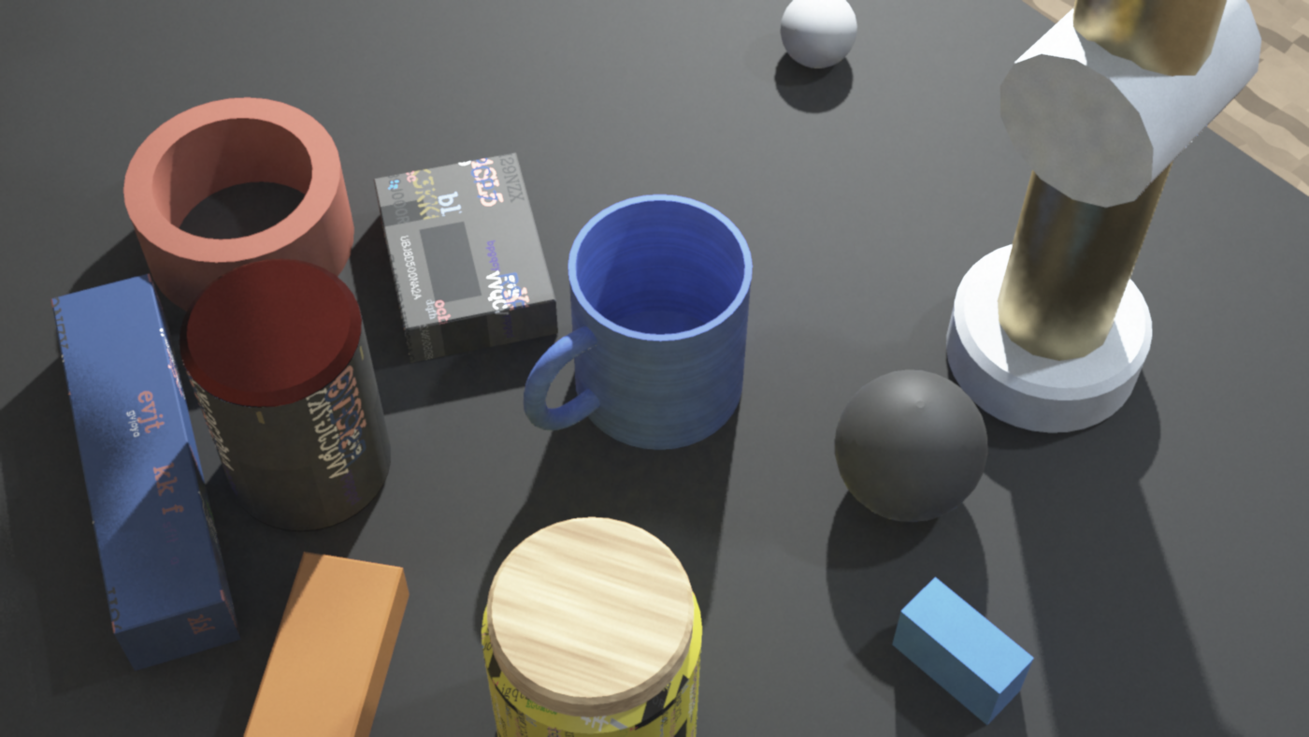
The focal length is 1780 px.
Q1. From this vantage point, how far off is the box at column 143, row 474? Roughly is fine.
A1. 30 in

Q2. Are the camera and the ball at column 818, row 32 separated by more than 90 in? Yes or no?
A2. no

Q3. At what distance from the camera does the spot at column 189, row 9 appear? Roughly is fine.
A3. 39 in

